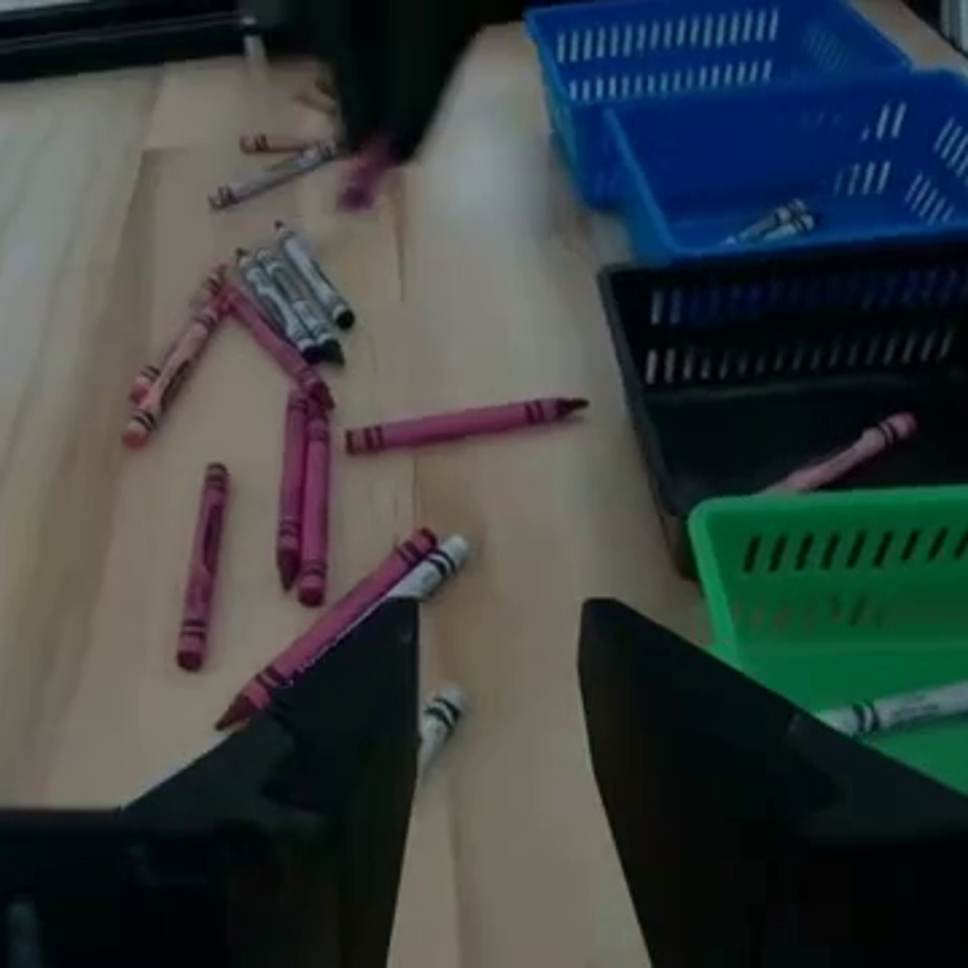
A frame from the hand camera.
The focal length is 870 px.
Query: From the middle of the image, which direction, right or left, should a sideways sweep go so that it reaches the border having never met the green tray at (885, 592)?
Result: Left.
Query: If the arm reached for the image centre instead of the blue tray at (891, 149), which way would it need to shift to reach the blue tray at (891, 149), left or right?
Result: Right.
